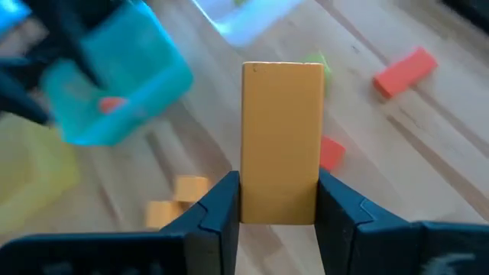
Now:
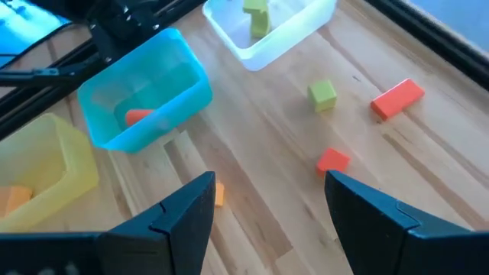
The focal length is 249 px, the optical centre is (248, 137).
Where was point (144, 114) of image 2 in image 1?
[118, 104]
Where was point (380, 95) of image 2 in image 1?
[384, 70]
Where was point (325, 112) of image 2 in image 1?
hidden
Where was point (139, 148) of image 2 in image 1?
[118, 140]
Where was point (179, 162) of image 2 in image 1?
[160, 154]
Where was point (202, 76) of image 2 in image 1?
[176, 59]
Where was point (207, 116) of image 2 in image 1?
[188, 102]
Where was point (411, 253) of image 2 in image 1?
on the gripper
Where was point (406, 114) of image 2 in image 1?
[415, 90]
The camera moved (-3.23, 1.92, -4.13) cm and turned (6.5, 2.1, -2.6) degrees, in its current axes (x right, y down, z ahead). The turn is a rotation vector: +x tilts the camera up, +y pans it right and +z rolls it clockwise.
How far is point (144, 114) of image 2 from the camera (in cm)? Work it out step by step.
In image 1: (118, 104)
Lens distortion: small
Corrected for the turn = (118, 104) rotated by (-6.5, -2.1, 2.6) degrees = (109, 126)
Disparity in x = 109 − 144 = -35 px
Pixels from centre = 109 − 248 = -139 px
Depth = (focal length × move right − pixels from centre × move ahead) / disparity = (249 × (-3.23) − (-139) × (-4.13)) / (-35) = (-804.27 − 574.07) / (-35) = -1378.34 / (-35) = 39.4 cm
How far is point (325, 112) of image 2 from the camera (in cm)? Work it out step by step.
In image 1: hidden, so can't triangulate
Depth by eye ≈ 35.8 cm
